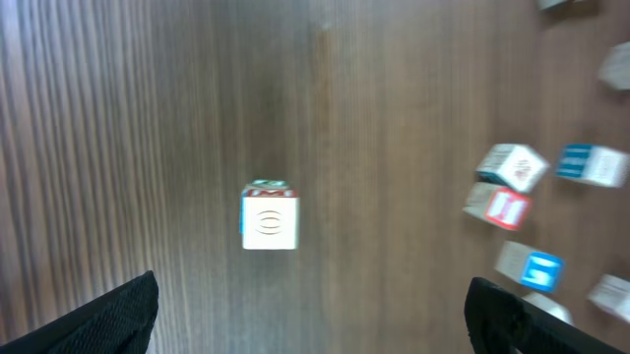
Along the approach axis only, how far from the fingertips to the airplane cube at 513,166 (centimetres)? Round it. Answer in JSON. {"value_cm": 18}
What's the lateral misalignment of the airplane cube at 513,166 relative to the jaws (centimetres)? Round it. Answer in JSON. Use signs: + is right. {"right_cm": 17}
